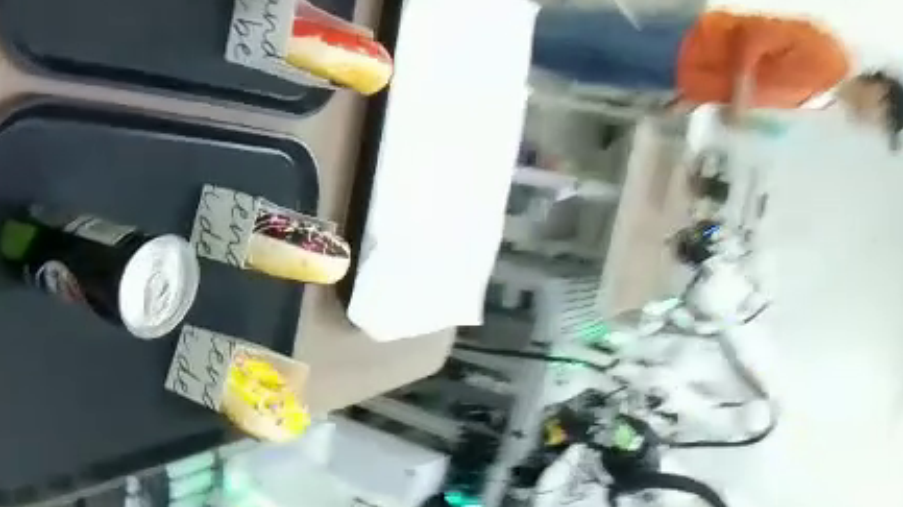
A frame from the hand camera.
Please tell me the depth of the can near 138,278 as seen from the camera. Use cm.
The range from the camera to the can near 138,278 is 35.7 centimetres.

In this image, is the can near 138,278 narrower than 2 centimetres?
No.

